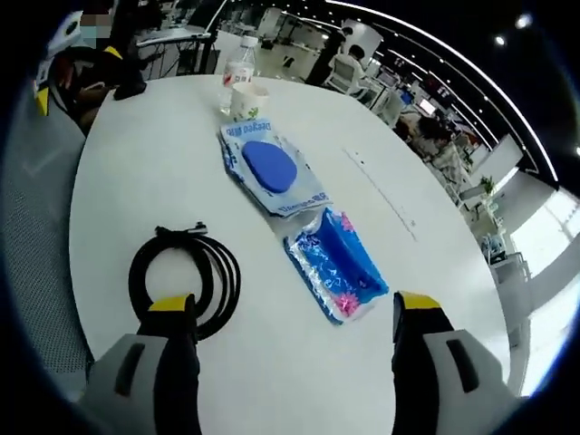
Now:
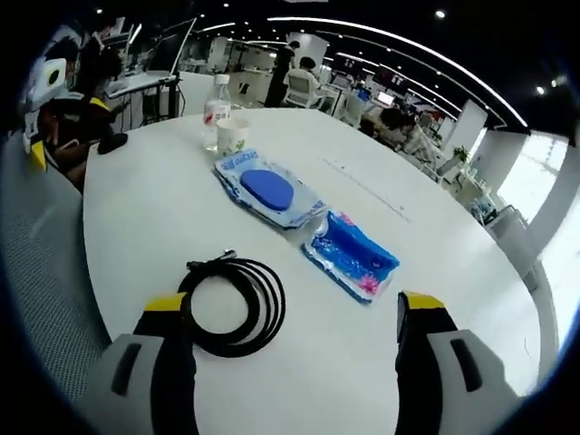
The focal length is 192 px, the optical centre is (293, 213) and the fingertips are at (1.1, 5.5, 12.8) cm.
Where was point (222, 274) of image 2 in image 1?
[187, 249]
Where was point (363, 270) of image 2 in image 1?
[346, 286]
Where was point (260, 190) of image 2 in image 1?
[259, 165]
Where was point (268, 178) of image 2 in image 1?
[273, 154]
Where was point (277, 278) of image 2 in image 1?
[238, 268]
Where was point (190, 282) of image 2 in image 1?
[153, 248]
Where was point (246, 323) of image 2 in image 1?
[196, 306]
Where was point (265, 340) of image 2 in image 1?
[215, 328]
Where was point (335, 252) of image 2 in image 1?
[320, 256]
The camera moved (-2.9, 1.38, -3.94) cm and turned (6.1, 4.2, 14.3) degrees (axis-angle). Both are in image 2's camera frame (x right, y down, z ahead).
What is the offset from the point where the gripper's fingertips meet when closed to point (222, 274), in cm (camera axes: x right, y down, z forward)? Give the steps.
Same point in image 1: (187, 249)
Lens distortion: too large to triangulate
Depth by eye ≈ 20.9 cm
Right of the camera ≈ -8.5 cm
Down from the camera ≈ 7.3 cm
Offset = (right, down, depth) - fingertips = (-8.5, 7.3, 20.9) - (1.1, 5.5, 12.8) = (-9.6, 1.8, 8.1) cm
Between the fingers? no
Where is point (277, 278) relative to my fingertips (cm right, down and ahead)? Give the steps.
Same point in image 1: (238, 268)
Lens distortion: small
With the camera's turn undone = (238, 268) rotated by (-6.1, -4.2, -14.3) degrees = (239, 307)
Shift in x = 239 - 277 = -38 px
Pixels from centre = 239 - 293 = -54 px
Depth = (focal length * move right - pixels from centre * move ahead) / shift = (192 * (-2.9) - (-54) * (-3.94)) / (-38) = (-556.8 - 212.76) / (-38) = -769.56 / (-38) = 20.3 cm
Right of the camera ≈ -1.8 cm
Down from the camera ≈ 7.2 cm
Offset = (right, down, depth) - fingertips = (-1.8, 7.2, 20.3) - (1.1, 5.5, 12.8) = (-2.9, 1.7, 7.5) cm
Between the fingers? no
